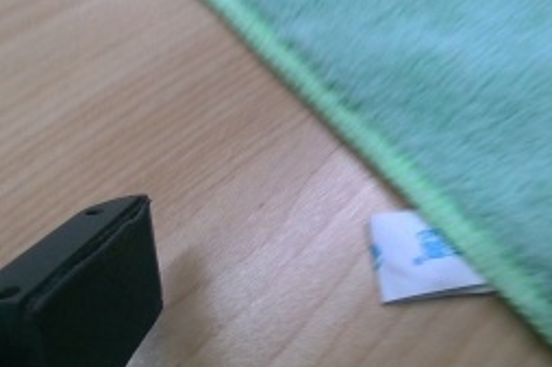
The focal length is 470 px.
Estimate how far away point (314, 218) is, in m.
0.113
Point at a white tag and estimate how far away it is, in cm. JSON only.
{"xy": [424, 270], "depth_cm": 10.9}
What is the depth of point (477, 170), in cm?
11.7
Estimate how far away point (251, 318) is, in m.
0.105
